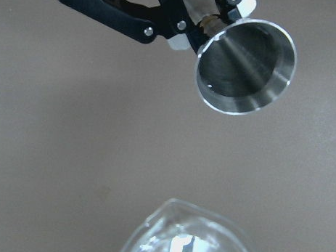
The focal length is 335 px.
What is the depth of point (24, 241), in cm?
41.9
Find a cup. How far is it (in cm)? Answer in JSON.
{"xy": [245, 68], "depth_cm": 17.9}
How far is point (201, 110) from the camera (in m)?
0.373
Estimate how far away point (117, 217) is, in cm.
40.9
